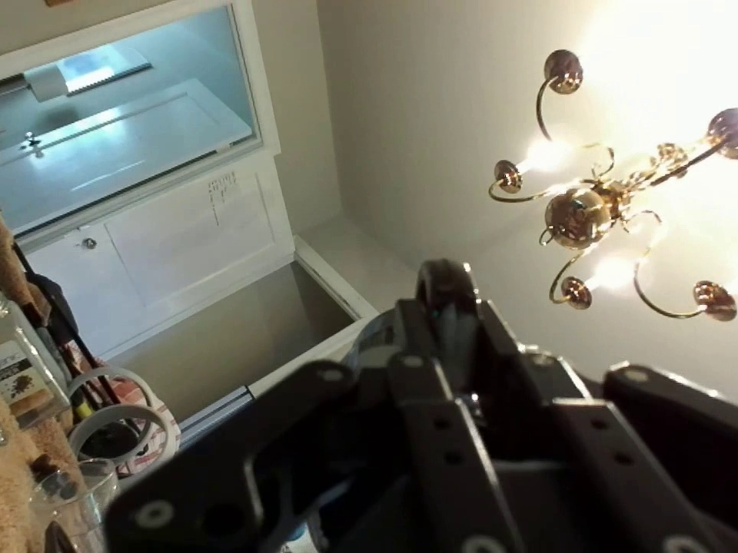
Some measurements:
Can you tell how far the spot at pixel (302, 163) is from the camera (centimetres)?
422.8
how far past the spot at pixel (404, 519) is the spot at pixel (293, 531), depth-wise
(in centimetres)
2.2
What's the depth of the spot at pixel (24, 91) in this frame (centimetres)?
410.3
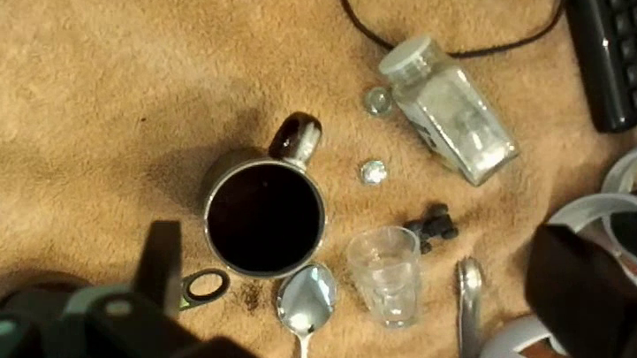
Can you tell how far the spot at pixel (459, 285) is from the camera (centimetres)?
50.2
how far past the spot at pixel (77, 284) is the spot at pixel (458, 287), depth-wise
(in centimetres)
10.0
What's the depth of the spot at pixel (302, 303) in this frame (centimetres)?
47.2
